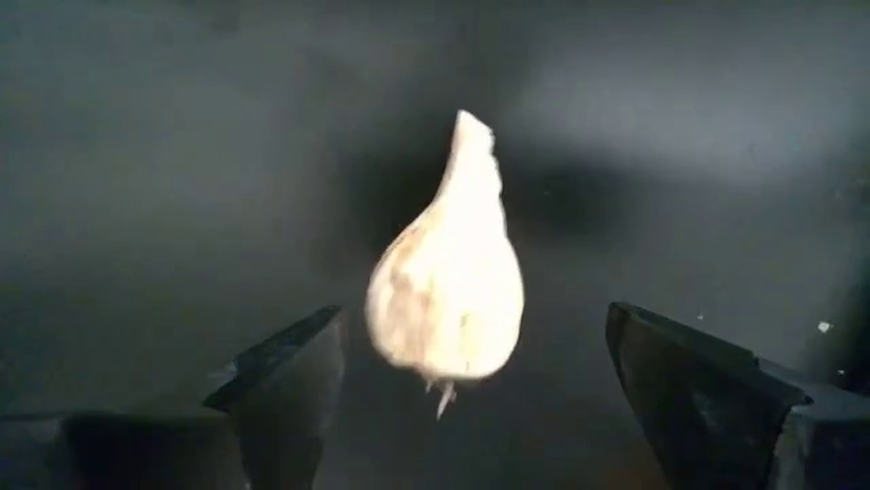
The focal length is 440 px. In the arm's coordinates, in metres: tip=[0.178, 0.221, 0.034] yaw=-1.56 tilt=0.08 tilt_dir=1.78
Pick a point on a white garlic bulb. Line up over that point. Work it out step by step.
White garlic bulb: at (449, 294)
Where the gripper would land: (485, 317)
Offset right in the image ~ -0.009 m
Offset up in the image ~ 0.006 m
Image right, in the arm's axes = (cos(yaw), sin(yaw)) = (cos(-1.56), sin(-1.56)) = (0.011, -1.000)
Image up, in the arm's axes = (-sin(yaw), cos(yaw)) = (1.000, 0.011)
Move = offset right * image right + offset up * image up = -0.009 * (0.011, -1.000) + 0.006 * (1.000, 0.011) = (0.006, 0.009) m
Goal = tip + move = (0.178, 0.221) + (0.006, 0.009) = (0.184, 0.230) m
Distance to move = sqrt(0.006**2 + 0.009**2) = 0.011 m
Lined up already (within 0.02 m)? 0.011 < 0.02, so yes
